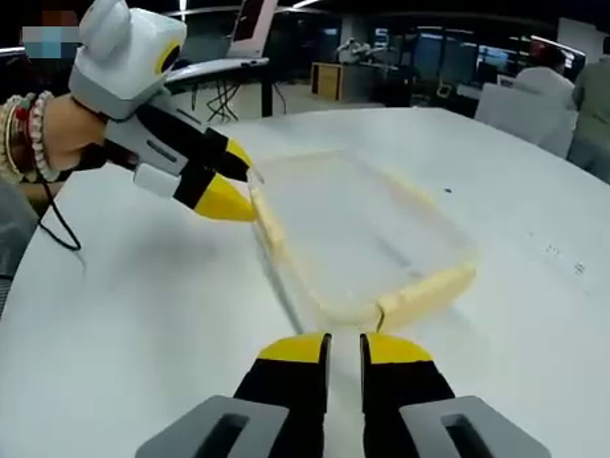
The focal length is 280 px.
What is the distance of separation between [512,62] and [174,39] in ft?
17.87

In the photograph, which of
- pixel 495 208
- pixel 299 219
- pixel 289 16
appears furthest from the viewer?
pixel 289 16

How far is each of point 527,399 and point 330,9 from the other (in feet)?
22.76

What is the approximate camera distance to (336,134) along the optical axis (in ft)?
1.84

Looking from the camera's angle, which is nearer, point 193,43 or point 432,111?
point 432,111

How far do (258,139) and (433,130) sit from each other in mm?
439

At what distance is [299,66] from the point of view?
5.21m

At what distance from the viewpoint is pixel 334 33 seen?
499.9cm

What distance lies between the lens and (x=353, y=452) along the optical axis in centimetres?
11.4

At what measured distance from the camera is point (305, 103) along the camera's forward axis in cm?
445.3

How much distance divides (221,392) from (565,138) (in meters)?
1.33

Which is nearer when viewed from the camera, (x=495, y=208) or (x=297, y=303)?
(x=297, y=303)

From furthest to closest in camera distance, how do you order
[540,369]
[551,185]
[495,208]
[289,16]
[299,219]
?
[289,16], [551,185], [495,208], [299,219], [540,369]

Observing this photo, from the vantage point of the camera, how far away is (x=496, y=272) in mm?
219

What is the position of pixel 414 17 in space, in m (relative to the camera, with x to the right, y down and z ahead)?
(2.062, -4.201, 4.072)

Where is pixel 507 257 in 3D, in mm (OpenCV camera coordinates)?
(207, 33, 234)

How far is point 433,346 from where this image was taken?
16.6cm

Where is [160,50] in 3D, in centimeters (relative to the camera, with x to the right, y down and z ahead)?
(-9.3, -10.6, 13.0)

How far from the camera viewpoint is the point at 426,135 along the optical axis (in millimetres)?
587

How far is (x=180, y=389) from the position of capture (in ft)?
0.47

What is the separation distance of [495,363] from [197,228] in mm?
296

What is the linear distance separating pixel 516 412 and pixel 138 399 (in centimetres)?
24.0

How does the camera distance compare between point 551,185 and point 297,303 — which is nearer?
point 297,303
